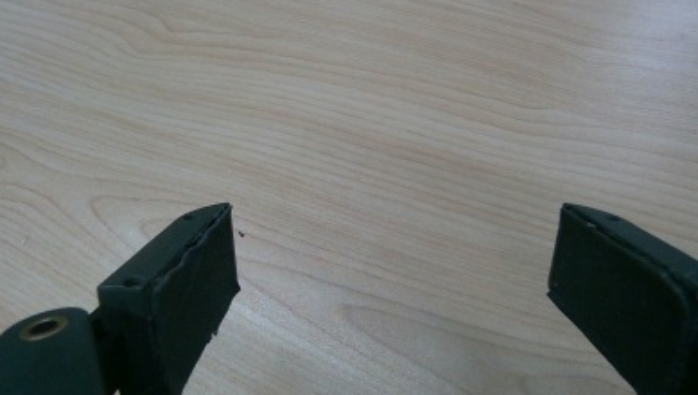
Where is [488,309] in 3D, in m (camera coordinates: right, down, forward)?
(0.047, 0.037, 0.129)

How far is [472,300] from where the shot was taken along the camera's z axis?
0.13 m

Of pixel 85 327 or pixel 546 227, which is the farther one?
pixel 546 227

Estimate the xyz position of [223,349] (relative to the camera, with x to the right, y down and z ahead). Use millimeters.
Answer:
(-40, 48, 125)

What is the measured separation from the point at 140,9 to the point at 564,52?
26.1 cm

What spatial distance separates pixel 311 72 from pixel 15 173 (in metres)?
0.14

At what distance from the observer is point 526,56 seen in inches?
8.26

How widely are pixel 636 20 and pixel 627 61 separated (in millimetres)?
46

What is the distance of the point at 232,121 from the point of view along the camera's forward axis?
0.19 meters

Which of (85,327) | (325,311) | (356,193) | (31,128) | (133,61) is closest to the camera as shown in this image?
(85,327)

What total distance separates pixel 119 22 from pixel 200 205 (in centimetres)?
16.5

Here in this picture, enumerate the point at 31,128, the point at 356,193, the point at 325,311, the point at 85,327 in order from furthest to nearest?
the point at 31,128, the point at 356,193, the point at 325,311, the point at 85,327

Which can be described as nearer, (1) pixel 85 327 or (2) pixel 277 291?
(1) pixel 85 327

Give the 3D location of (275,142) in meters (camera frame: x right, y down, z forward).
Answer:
(-0.033, -0.025, 0.178)

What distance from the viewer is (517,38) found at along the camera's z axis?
220mm

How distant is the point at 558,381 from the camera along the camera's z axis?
0.377 feet

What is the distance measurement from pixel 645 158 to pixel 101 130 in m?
0.25

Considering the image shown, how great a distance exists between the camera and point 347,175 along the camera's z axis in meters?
0.17

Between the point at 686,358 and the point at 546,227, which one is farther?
the point at 546,227

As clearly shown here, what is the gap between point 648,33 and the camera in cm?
21.9

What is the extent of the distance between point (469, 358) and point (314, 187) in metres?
0.09

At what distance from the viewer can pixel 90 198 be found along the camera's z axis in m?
0.16

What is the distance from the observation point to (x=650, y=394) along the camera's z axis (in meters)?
0.07
